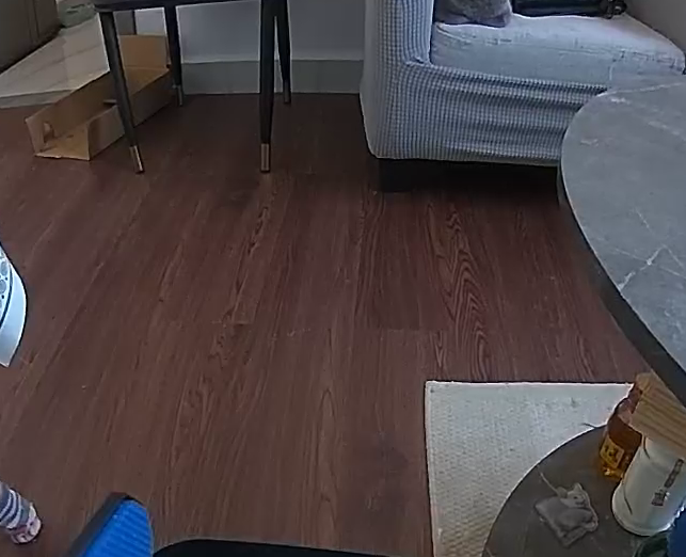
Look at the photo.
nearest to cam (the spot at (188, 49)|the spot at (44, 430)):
The spot at (44, 430).
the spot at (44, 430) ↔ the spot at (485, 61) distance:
91.0cm.
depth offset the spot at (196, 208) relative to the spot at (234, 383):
38.7cm.
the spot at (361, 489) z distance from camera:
75.8cm.
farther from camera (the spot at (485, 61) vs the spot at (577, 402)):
The spot at (485, 61).
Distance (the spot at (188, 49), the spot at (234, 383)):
116.6cm.
